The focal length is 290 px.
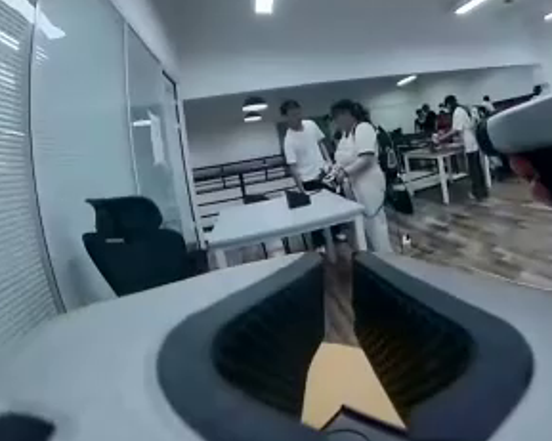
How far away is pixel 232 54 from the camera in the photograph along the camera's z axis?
3995 millimetres

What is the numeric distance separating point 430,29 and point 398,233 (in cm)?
398.7

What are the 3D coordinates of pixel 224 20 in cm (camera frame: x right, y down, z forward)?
(-93.3, -297.7, 374.1)

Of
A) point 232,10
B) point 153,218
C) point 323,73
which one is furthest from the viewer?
point 323,73

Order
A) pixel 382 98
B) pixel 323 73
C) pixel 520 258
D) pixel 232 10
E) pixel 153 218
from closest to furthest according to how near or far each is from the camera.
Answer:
pixel 153 218 → pixel 520 258 → pixel 232 10 → pixel 323 73 → pixel 382 98

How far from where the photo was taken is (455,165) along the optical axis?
488.9 cm

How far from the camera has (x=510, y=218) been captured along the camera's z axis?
8.796ft

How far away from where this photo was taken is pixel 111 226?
1209 millimetres

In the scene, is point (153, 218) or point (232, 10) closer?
point (153, 218)

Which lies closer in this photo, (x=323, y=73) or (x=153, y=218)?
(x=153, y=218)

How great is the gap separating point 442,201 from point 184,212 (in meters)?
3.744

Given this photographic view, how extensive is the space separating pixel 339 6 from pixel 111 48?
12.609 feet

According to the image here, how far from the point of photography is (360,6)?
380.3cm

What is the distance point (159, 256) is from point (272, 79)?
381.9cm

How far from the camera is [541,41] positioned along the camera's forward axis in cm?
395.0

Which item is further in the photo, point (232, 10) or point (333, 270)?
point (232, 10)

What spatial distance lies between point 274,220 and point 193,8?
3.591m

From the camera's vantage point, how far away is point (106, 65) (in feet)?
5.431

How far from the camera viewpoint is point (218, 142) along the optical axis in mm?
5583

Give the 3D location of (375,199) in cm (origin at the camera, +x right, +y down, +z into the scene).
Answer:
(81.1, -14.6, 233.0)

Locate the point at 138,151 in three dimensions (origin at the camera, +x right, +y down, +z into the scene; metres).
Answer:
(-1.137, -0.498, 2.298)

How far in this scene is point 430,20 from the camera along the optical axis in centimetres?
395.7

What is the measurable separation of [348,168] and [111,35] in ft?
6.812
